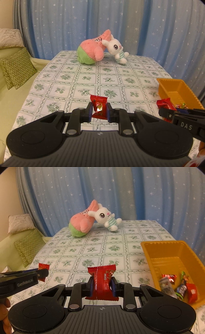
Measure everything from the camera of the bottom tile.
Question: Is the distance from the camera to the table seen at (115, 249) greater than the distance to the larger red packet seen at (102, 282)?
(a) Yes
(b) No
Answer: a

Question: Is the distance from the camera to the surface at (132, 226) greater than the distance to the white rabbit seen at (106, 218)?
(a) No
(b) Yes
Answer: b

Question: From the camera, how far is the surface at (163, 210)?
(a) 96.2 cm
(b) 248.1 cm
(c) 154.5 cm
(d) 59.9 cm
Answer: d

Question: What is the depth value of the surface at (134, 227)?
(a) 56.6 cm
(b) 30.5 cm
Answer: a

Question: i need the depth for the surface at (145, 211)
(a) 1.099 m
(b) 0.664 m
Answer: b

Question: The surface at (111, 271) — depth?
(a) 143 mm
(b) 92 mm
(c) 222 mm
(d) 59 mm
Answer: a

